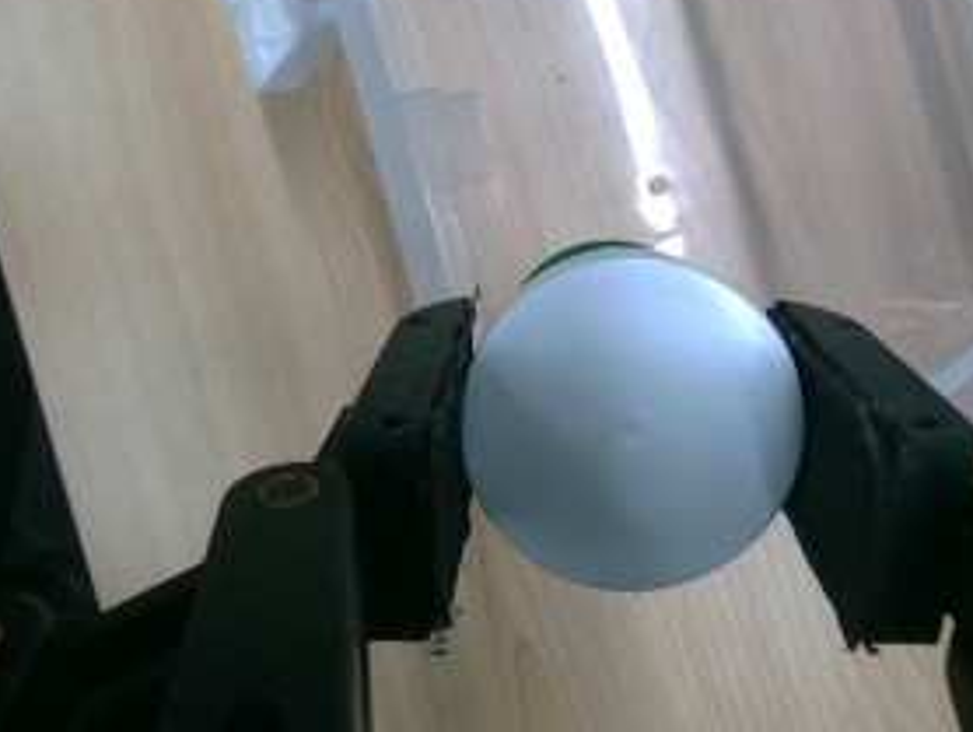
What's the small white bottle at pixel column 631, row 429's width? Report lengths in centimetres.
3.9cm.

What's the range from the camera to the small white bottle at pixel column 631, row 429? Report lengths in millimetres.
84mm.

